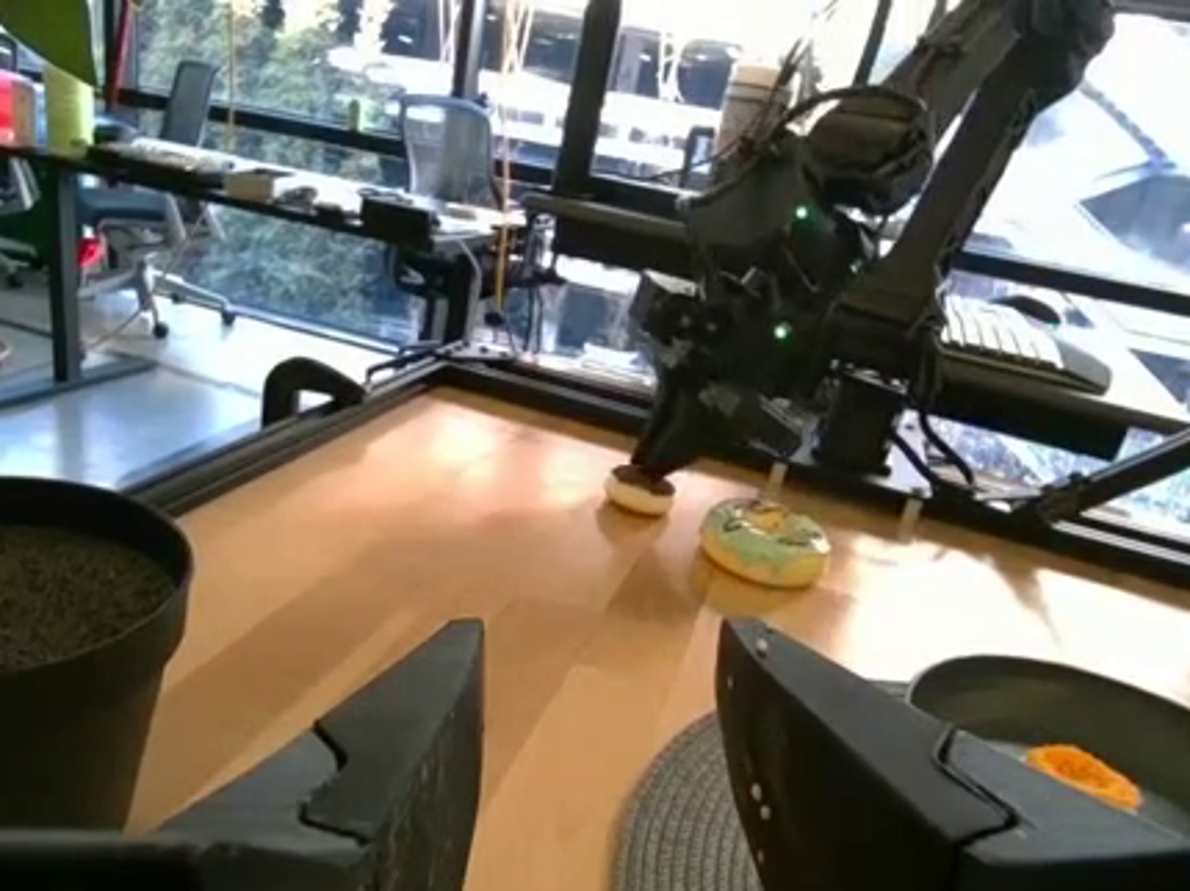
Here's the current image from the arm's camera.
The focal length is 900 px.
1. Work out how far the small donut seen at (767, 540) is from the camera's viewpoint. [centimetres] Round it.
56 cm
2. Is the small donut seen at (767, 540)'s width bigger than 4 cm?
yep
